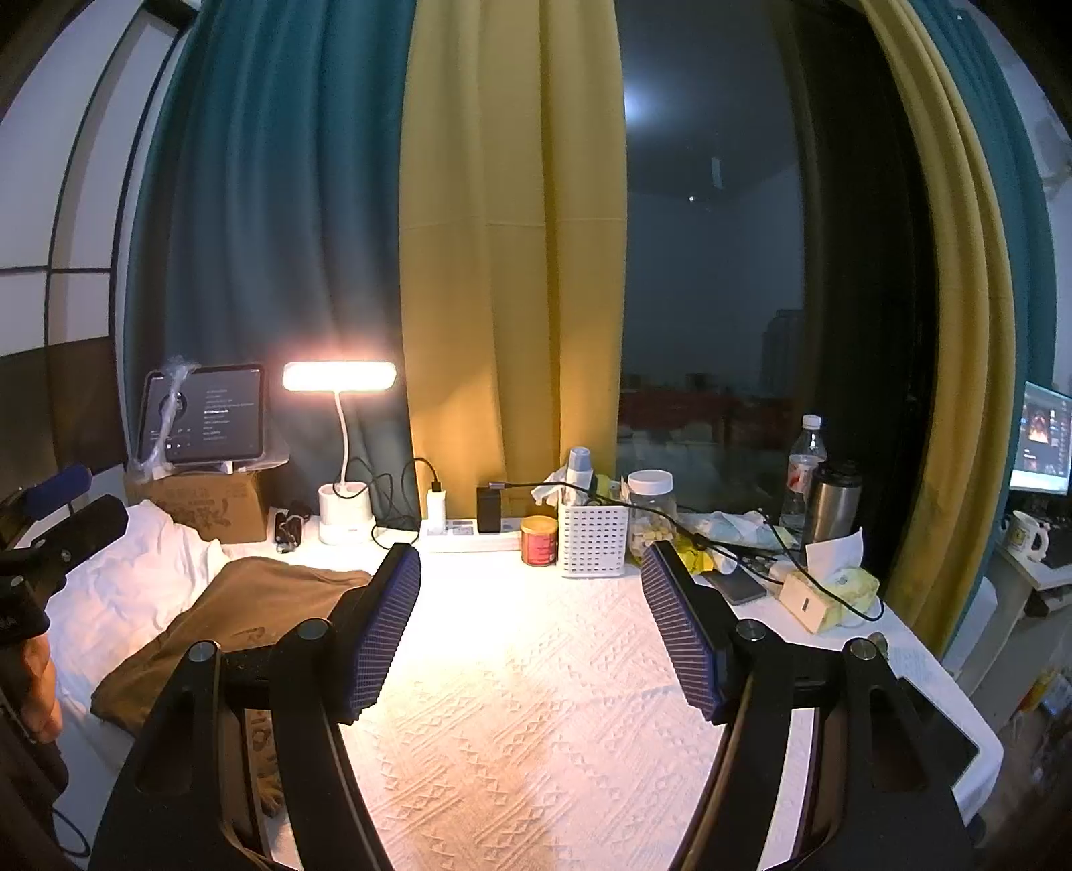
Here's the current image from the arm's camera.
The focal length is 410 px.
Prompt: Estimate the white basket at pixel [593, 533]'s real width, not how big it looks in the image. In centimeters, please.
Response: My estimate is 9.3 centimeters.

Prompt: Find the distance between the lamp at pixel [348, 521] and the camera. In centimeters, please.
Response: Close to 64.9 centimeters.

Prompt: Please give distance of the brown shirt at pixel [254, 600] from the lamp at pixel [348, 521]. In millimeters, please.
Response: approx 256 millimeters

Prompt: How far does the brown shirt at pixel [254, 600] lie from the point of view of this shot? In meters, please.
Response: About 0.401 meters.

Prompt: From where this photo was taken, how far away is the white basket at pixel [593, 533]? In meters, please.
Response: 0.547 meters or so.

